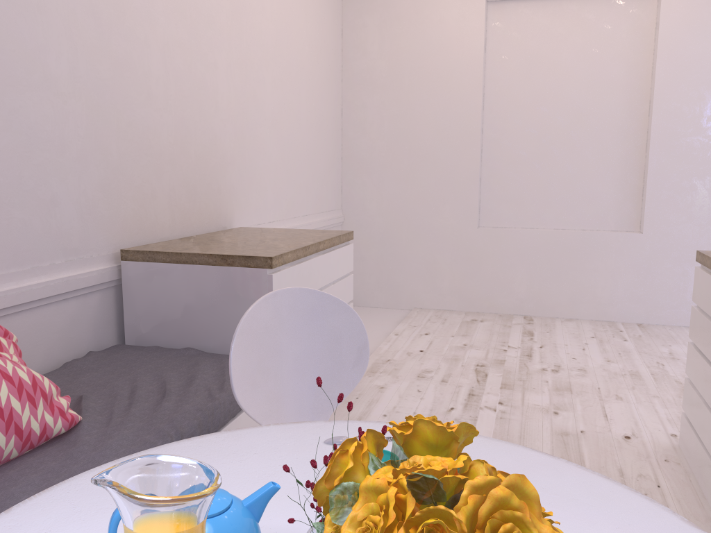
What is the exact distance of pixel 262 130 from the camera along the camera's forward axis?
12.2ft

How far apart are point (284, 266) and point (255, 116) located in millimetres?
1520

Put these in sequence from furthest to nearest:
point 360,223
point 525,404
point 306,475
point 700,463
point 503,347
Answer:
point 360,223
point 503,347
point 525,404
point 700,463
point 306,475

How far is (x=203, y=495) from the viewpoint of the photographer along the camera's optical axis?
1.73 ft

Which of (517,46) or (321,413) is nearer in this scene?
(321,413)

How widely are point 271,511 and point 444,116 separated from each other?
14.3ft

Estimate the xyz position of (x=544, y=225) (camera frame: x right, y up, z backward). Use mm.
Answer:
(1528, 328, -4971)

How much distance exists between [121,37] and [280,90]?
5.17 ft

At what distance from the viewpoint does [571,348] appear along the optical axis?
160 inches

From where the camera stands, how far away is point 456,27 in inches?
189

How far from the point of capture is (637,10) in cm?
456

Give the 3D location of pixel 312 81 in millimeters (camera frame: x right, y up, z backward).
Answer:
(-311, 1348, -4486)

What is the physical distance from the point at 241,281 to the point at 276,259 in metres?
0.16

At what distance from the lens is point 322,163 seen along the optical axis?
477 cm

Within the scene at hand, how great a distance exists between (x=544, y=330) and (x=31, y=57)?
369 centimetres

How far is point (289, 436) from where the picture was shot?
123 cm

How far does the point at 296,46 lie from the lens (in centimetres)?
415

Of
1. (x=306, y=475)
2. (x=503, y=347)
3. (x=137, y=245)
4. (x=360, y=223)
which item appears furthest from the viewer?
(x=360, y=223)

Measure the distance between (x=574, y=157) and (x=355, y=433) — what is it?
4.15 m

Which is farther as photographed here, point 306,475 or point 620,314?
point 620,314

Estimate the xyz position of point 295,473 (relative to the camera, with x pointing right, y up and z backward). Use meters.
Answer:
(-0.11, -0.36, -1.08)

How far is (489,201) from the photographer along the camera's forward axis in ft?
16.6
